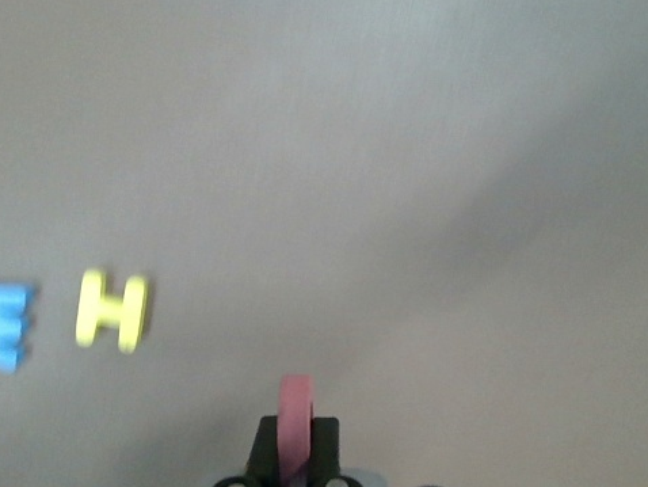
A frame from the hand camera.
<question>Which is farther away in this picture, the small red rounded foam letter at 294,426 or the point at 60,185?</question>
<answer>the point at 60,185</answer>
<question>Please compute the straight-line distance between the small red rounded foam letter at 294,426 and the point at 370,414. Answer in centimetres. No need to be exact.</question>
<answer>approx. 14 cm</answer>
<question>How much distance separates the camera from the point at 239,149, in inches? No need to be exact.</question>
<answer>approx. 10 in</answer>
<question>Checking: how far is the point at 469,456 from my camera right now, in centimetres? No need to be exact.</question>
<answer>approx. 27 cm</answer>
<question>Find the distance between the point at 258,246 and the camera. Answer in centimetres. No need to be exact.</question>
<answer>approx. 26 cm</answer>
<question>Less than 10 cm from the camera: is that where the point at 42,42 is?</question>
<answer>no</answer>
